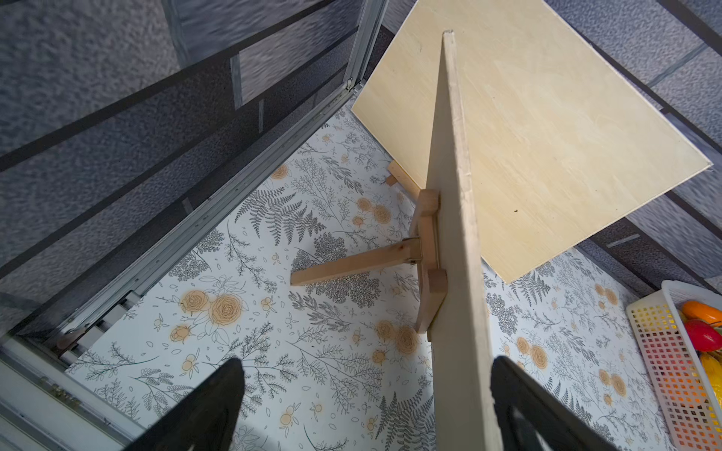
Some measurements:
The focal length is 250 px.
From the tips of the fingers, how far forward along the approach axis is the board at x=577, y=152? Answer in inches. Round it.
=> 12 inches
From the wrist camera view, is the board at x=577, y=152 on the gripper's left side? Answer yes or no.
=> no
